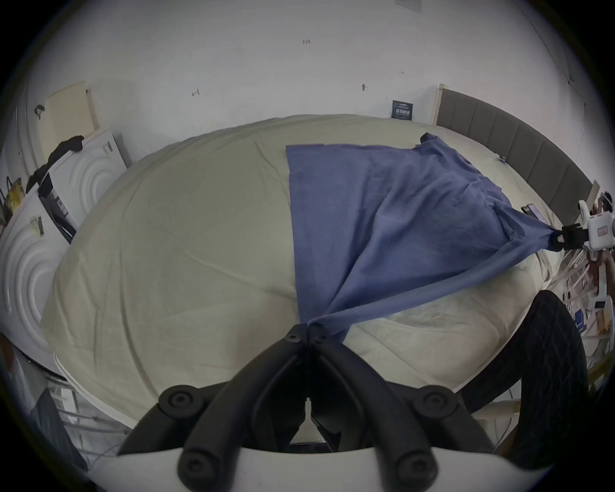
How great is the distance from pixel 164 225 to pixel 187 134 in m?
0.965

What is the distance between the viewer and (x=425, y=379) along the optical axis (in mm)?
125

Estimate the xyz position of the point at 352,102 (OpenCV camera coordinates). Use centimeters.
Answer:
(27.5, -88.6, 87.1)

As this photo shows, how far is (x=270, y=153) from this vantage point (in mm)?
434

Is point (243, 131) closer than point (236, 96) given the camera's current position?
Yes

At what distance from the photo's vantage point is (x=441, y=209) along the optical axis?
0.862 feet

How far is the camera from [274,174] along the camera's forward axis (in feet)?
1.159

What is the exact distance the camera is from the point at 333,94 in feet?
2.691

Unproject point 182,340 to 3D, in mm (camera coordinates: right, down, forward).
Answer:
(-139, 104, 154)

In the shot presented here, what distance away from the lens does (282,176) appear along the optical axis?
1.143ft

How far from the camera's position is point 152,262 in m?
0.222

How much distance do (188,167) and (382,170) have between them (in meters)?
0.537

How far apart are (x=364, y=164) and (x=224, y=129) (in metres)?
0.799

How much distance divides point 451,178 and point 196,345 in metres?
0.558

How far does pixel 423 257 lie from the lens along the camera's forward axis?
205 millimetres

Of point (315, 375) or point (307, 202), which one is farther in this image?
point (307, 202)

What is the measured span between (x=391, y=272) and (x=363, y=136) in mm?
518

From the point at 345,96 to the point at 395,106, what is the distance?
0.370 metres

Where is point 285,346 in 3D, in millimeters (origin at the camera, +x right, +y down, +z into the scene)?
(-11, 49, 81)

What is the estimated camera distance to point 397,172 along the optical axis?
335 millimetres

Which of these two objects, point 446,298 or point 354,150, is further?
point 354,150

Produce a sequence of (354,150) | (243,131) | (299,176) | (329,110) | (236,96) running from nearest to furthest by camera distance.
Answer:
(299,176) < (354,150) < (243,131) < (236,96) < (329,110)

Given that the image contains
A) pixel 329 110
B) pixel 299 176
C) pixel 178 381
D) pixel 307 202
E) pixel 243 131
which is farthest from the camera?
pixel 329 110
